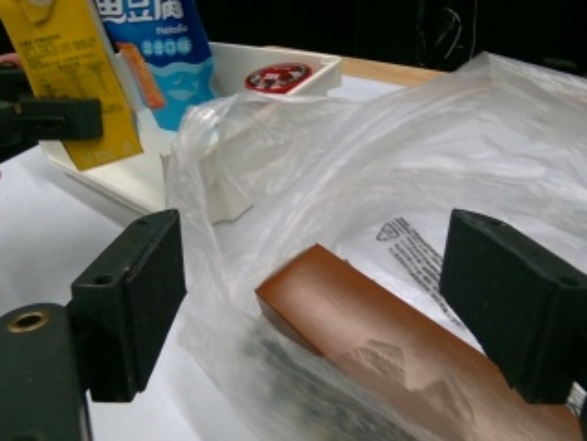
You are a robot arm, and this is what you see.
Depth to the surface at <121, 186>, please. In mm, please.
411
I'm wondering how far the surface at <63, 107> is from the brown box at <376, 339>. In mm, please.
205
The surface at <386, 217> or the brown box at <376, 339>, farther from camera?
surface at <386, 217>
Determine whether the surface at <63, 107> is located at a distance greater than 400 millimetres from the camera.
no
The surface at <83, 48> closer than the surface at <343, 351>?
no
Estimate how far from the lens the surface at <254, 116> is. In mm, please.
272
